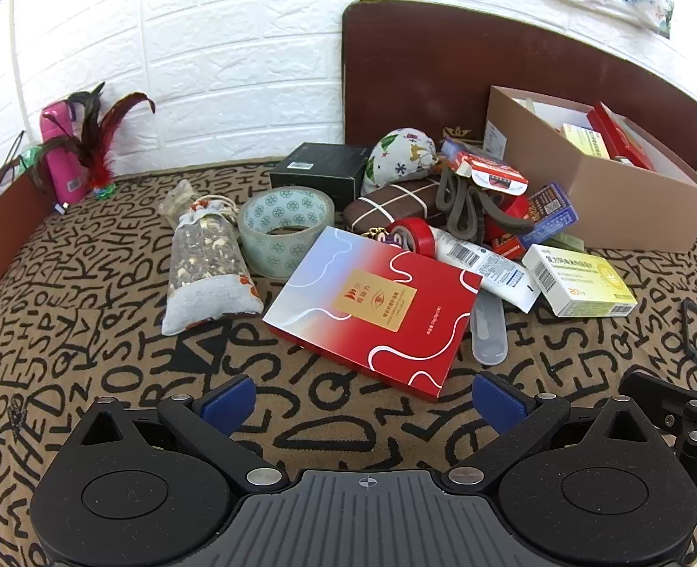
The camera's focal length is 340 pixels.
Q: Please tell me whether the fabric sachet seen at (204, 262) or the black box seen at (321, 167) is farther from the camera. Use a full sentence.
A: Of the fabric sachet seen at (204, 262) and the black box seen at (321, 167), the more remote from the camera is the black box.
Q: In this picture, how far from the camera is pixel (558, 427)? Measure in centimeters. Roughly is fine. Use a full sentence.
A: Pixel (558, 427) lies at roughly 8 centimeters from the camera.
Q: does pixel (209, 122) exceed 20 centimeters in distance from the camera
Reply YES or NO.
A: YES.
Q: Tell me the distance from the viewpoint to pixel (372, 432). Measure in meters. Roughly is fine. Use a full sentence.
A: From the lens, pixel (372, 432) is about 0.20 meters away.
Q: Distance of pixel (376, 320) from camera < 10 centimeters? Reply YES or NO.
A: NO.
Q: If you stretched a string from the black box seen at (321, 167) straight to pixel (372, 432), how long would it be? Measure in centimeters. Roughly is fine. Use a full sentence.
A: The direct distance between the black box seen at (321, 167) and pixel (372, 432) works out to 29 centimeters.
